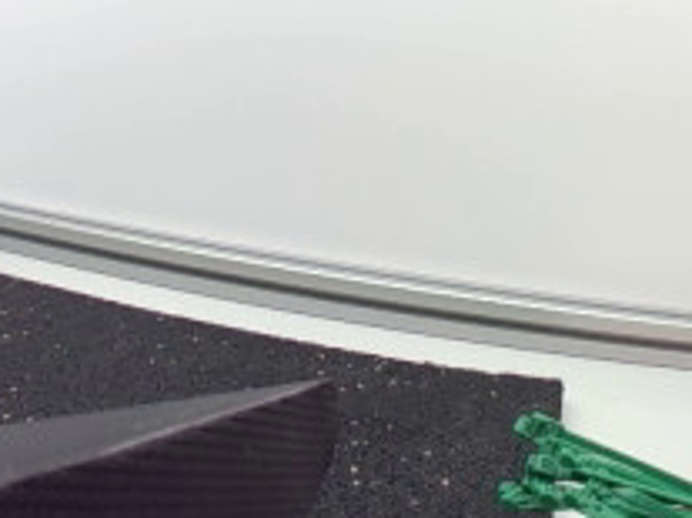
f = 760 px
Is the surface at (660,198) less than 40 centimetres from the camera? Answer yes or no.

No.

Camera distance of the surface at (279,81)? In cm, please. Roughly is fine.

65 centimetres.

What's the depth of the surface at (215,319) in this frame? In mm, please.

632 millimetres.

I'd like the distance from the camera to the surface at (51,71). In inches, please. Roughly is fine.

29 inches.

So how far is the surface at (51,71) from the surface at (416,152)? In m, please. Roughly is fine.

0.40 metres.

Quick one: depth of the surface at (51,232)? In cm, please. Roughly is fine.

73 centimetres.

